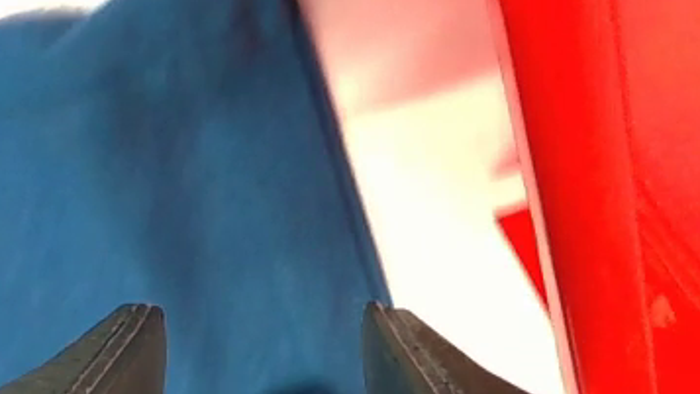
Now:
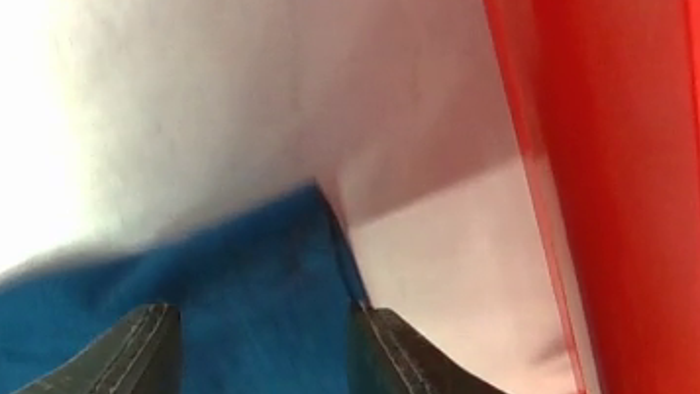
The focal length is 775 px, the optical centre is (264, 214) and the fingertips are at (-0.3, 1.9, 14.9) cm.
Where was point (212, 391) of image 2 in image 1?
[170, 169]
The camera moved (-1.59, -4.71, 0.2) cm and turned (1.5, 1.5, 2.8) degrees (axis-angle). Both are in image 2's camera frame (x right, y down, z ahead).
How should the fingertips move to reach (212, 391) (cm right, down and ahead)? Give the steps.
Same point in image 1: (170, 169)
Lens distortion: small
Corrected for the turn = (170, 169) rotated by (-1.5, -1.5, -2.8) degrees = (148, 194)
Shift in y = 194 − 391 = -197 px
Pixels from centre = 194 − 214 = -20 px
Depth = (focal length × move down − pixels from centre × move ahead) ÷ shift = (775 × (-4.71) − (-20) × 0.2) ÷ (-197) = (-3650.25 − (-4)) ÷ (-197) = -3646.25 ÷ (-197) = 18.5 cm
Right of the camera = (x − centre x) × depth ÷ focal length = (212 − 264) × 18.5 ÷ 775 = -1.2 cm
Down from the camera = (y − centre y) × depth ÷ focal length = (391 − 214) × 18.5 ÷ 775 = 4.2 cm
From the fingertips = (right, down, depth) − fingertips = (-1.2, 4.2, 18.5) − (-0.3, 1.9, 14.9) = (-0.9, 2.3, 3.6) cm
Between the fingers? no
